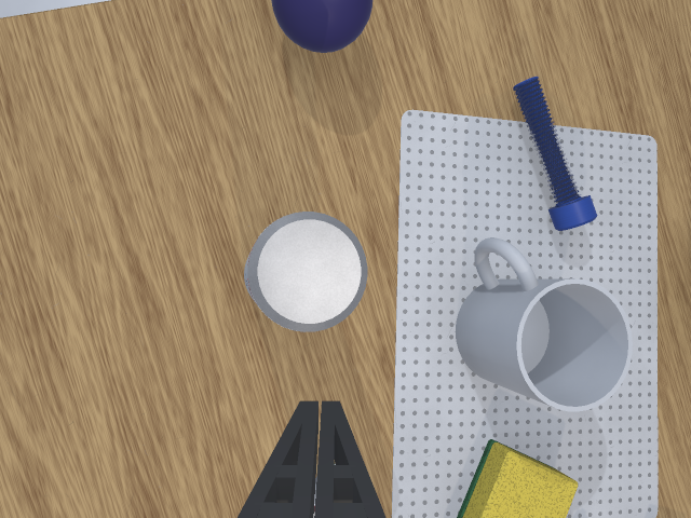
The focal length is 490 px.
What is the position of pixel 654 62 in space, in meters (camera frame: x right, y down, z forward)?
(0.263, -0.168, 0.417)

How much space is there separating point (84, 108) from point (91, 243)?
3.47 inches

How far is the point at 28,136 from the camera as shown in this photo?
31.1cm

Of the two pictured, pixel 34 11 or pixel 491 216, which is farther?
pixel 34 11

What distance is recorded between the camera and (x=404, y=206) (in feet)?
1.188

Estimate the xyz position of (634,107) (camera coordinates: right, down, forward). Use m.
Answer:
(0.242, -0.127, 0.410)

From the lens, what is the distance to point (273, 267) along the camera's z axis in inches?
8.16

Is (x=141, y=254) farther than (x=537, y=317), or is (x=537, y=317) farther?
(x=537, y=317)

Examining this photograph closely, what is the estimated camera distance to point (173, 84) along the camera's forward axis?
331 mm

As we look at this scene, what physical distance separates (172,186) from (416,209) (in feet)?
0.568

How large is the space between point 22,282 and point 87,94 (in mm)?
127

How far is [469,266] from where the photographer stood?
0.371 m

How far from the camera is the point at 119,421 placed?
1.034ft

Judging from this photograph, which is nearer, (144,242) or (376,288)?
(144,242)

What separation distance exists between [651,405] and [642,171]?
0.194 metres

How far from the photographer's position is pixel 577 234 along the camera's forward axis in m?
0.393

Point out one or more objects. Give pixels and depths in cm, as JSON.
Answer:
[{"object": "bolt", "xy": [539, 126], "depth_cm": 36.7}, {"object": "mug", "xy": [555, 337], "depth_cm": 37.1}, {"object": "can", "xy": [307, 271], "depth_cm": 21.0}]

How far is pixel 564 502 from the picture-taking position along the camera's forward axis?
0.347 meters
